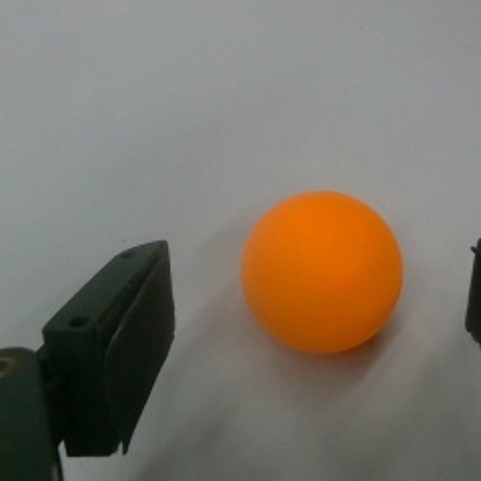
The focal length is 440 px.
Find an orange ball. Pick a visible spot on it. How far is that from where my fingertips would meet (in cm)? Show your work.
Where the fingertips would meet: at (316, 269), depth ~ 11.4 cm
Orange ball: at (321, 271), depth ~ 9.3 cm
Forward = object depth - fingertip depth = 9.3 - 11.4 = -2.1 cm
Right of the fingertips ~ 0.0 cm
Down from the fingertips ~ -0.1 cm
Total distance = sqrt(forward**2 + right**2 + down**2) = sqrt((-2.1)**2 + 0.0**2 + (-0.1)**2) = 2.1 cm
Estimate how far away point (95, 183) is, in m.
0.143
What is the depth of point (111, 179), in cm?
14.4
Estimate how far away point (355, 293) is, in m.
0.094
